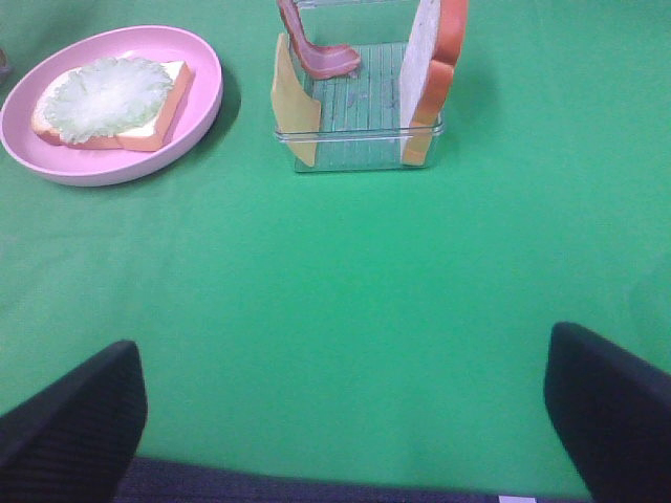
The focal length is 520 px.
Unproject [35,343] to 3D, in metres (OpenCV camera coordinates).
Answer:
(-0.214, 0.078, 0.377)

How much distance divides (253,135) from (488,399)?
0.962 ft

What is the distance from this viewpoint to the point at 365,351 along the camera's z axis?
34.8 cm

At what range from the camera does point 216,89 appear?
1.558ft

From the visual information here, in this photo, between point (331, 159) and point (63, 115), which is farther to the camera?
point (63, 115)

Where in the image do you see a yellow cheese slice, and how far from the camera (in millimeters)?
[291, 104], 429 millimeters

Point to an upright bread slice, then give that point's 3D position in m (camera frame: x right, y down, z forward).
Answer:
[432, 62], at (0.064, -0.113, 0.347)

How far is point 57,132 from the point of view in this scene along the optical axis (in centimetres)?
46.4

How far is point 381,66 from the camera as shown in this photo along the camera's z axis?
0.508m

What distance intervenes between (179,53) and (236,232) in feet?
0.757

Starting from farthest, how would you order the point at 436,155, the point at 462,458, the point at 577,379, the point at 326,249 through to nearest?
the point at 436,155 > the point at 326,249 > the point at 462,458 > the point at 577,379

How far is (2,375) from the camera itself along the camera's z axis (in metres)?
0.365

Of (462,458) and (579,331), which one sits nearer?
(579,331)

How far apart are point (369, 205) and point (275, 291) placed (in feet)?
0.335

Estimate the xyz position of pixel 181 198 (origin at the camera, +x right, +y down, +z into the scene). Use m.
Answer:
(-0.128, -0.029, 0.438)

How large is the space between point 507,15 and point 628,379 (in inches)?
20.44

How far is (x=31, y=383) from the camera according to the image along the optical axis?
36.0cm

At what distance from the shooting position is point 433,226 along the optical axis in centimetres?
39.8

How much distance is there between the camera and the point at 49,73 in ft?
1.737

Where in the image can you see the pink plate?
(206, 80)
